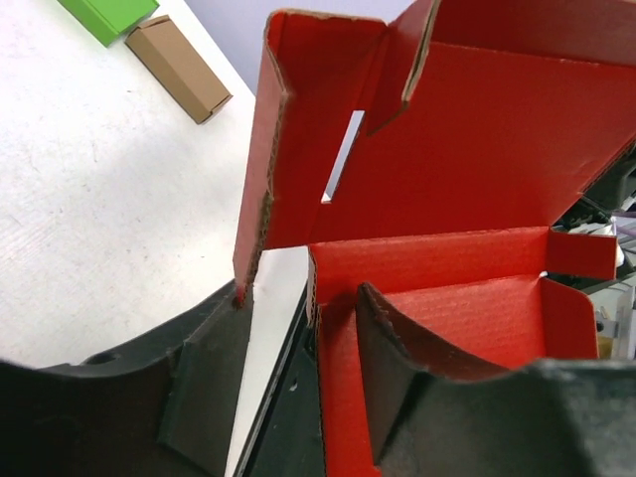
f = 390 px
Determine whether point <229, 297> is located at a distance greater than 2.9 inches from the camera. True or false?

true

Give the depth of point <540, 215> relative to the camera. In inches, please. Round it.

7 inches

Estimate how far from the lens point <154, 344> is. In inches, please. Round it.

3 inches

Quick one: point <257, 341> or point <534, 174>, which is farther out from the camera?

point <257, 341>

